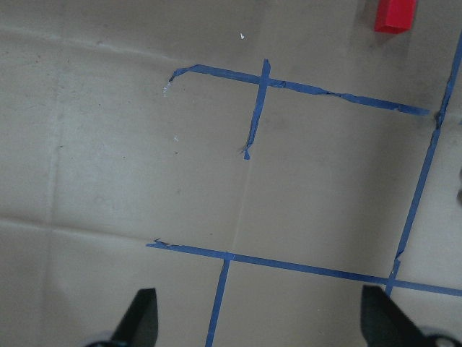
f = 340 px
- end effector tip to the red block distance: 37.0 cm
